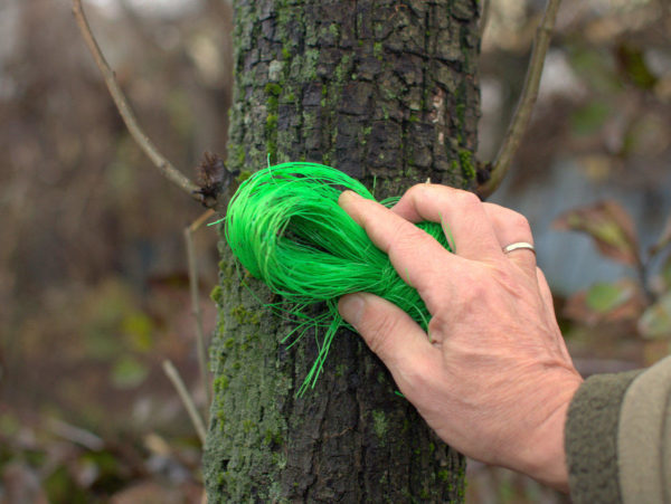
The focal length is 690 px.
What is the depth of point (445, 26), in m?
0.476
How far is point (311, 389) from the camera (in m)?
0.442
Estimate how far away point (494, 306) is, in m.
0.395
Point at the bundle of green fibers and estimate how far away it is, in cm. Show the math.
Pixel: (314, 248)
Edge pixels: (247, 179), (424, 329)
Size in the image = √((424 - 247)² + (329 - 179)²) = 232 px
True size ≈ 14.5 cm
Depth = focal length × true size / size in the image = 690 × 14.5 / 232 = 43.1 cm
